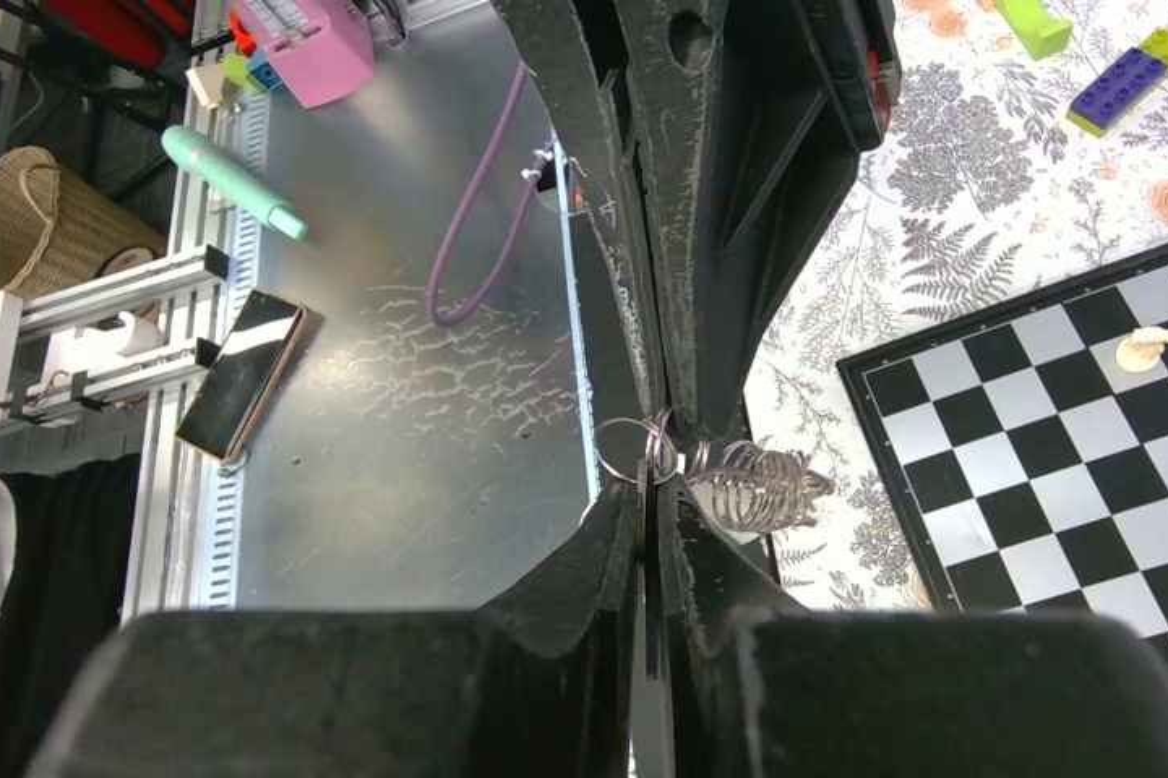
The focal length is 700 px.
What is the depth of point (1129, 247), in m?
0.500
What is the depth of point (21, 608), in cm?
73.8
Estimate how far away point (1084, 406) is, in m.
0.457
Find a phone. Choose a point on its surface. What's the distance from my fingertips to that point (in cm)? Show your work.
Where the fingertips would meet: at (648, 483), depth ≈ 14.9 cm
Phone: at (242, 373), depth ≈ 66.6 cm
Ahead = object depth - fingertip depth = 66.6 - 14.9 = 51.7 cm
Right of the fingertips ≈ -39.1 cm
Down from the fingertips ≈ -4.1 cm
Distance = √(ahead² + right² + down²) = √(51.7² + (-39.1)² + (-4.1)²) = 65.0 cm
